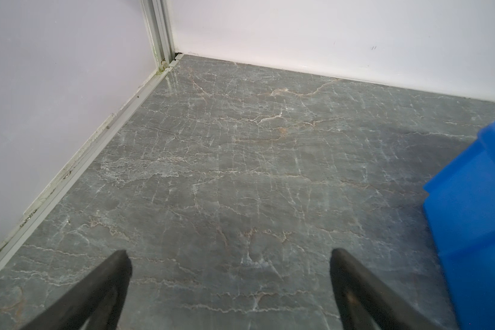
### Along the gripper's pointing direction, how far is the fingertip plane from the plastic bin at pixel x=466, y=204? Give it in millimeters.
Looks like 61 mm.

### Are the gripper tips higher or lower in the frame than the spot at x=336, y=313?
The gripper tips are higher in the frame.

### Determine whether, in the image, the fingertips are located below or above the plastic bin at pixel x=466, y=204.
The fingertips appear below the plastic bin at pixel x=466, y=204 in the image.

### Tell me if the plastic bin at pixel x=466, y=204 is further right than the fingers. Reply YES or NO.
YES.

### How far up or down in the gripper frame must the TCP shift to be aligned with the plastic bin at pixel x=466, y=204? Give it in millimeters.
You'd move 23 mm down.

